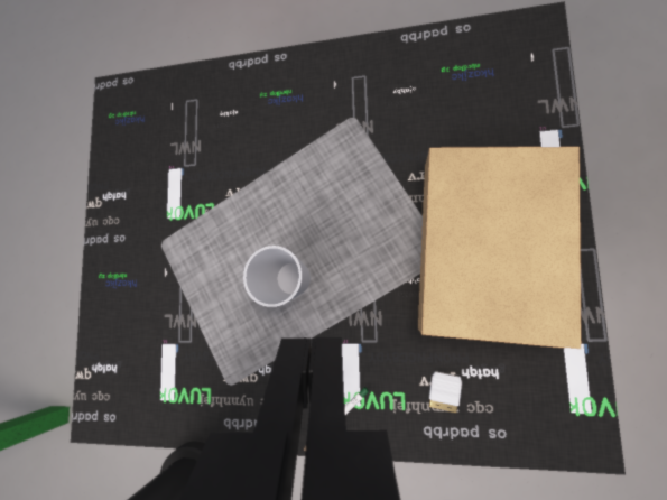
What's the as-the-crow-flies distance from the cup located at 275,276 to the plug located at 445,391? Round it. 0.28 metres.
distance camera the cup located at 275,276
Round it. 0.46 metres.
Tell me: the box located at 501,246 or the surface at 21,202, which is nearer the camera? The box located at 501,246.
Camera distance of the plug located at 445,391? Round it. 0.40 metres.
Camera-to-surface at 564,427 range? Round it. 0.38 metres.
